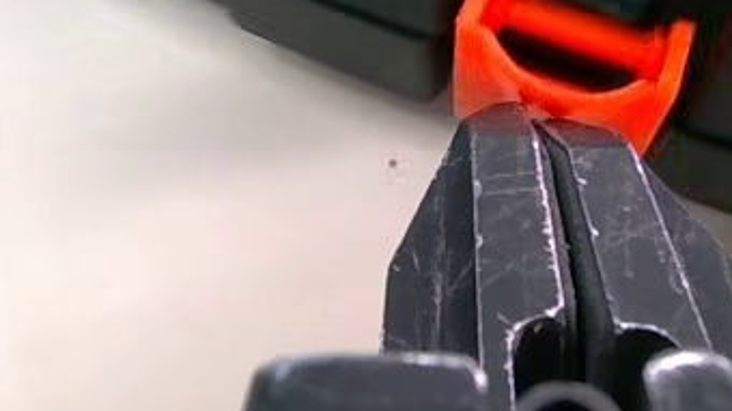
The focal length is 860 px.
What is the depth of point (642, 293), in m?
0.064
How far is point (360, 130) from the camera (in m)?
0.141
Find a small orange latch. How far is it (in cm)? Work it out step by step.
Pixel: (504, 13)
Edges: (456, 30), (675, 102)
Apparent size = sqrt((675 - 456)^2 + (102 - 30)^2) = 231 px
Physical size ≈ 2.8 cm
Depth = focal length * physical size / apparent size = 860 * 2.8 / 231 = 10.4 cm
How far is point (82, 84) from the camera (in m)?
0.144
